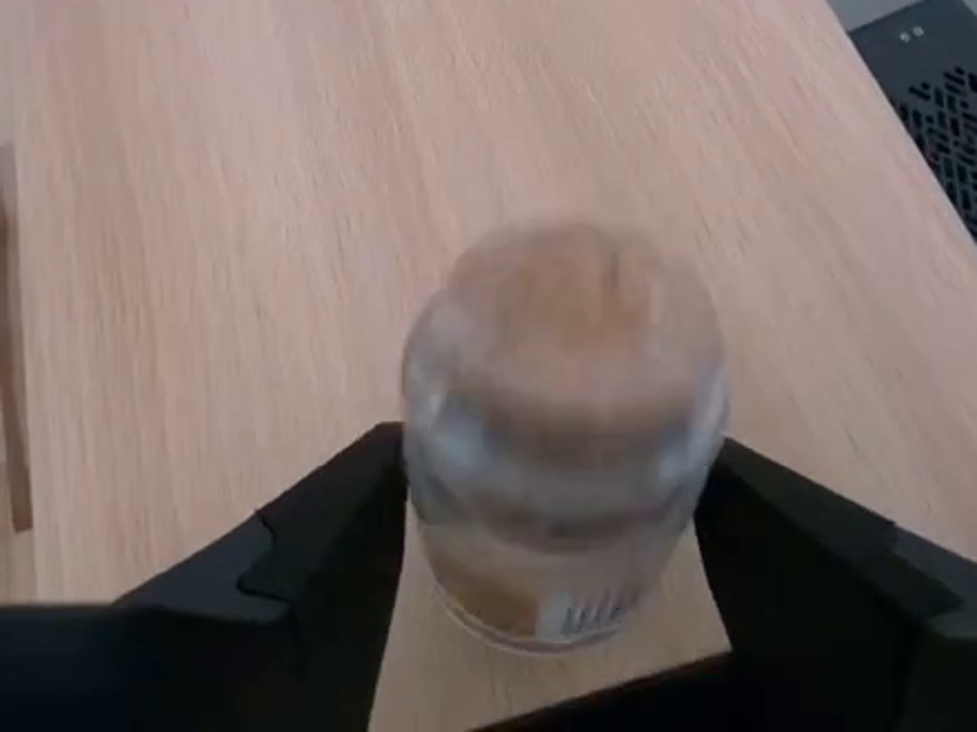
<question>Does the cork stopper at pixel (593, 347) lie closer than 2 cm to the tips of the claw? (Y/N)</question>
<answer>N</answer>
